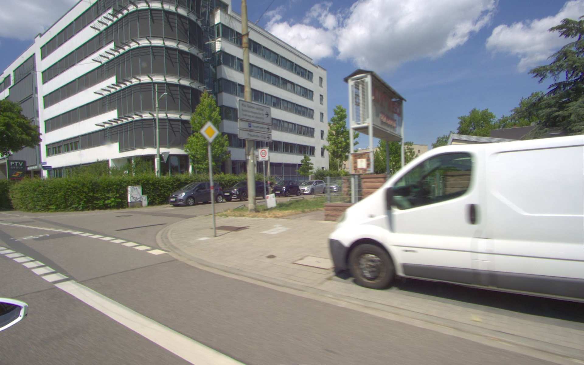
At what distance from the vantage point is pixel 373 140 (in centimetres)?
938

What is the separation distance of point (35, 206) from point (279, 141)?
2984cm

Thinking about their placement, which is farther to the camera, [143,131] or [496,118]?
[496,118]

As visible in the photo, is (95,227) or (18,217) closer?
(95,227)

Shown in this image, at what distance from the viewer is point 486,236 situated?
3451 millimetres

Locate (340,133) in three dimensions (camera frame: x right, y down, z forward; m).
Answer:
(3.21, -3.54, 20.07)

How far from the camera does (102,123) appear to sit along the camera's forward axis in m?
30.9

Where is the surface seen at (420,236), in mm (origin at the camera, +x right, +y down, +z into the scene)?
(1655, 600, 3853)

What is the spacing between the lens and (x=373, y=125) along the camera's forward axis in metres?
9.47

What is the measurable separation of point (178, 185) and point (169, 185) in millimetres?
835

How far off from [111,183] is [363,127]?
1623 centimetres

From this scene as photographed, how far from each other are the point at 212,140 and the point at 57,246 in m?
4.64

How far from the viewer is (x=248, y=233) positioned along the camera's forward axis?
28.1 feet

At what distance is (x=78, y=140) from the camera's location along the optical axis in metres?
34.5

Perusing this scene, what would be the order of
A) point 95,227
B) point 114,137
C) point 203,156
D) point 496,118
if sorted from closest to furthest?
point 95,227 < point 203,156 < point 114,137 < point 496,118

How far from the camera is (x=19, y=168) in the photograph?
140 ft

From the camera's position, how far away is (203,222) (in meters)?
11.0

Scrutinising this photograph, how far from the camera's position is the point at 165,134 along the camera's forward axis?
87.8ft

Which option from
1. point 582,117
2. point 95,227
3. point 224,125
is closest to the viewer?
point 95,227

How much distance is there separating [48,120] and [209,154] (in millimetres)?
29555

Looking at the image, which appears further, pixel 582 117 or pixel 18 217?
pixel 582 117

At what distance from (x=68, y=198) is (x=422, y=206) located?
2071 centimetres

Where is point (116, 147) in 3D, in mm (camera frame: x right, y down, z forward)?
(-17191, -3842, 29287)
